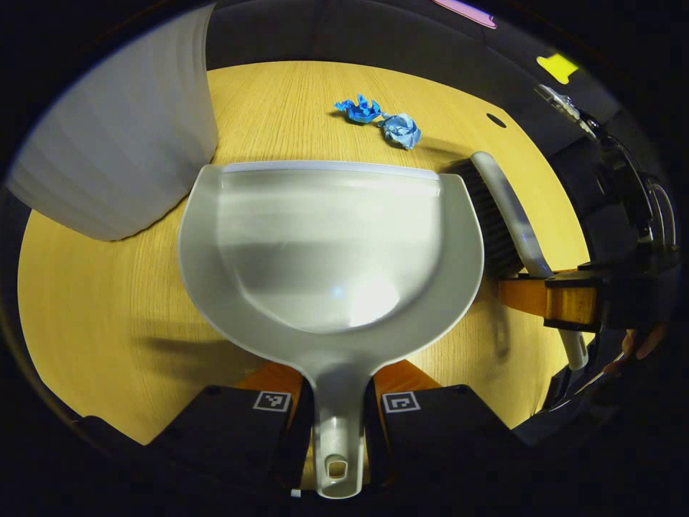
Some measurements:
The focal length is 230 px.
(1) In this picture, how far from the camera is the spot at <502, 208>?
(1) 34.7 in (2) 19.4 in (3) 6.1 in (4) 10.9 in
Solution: (3) 6.1 in
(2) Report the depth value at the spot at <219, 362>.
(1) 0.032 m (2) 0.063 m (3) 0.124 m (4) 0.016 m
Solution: (3) 0.124 m
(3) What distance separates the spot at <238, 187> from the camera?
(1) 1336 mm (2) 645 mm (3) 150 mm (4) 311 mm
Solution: (3) 150 mm
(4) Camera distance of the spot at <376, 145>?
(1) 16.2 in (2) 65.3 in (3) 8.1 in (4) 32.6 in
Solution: (3) 8.1 in
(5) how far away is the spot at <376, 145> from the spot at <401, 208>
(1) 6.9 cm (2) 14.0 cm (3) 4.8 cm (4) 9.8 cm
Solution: (4) 9.8 cm
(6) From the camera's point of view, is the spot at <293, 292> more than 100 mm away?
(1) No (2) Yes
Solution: (2) Yes
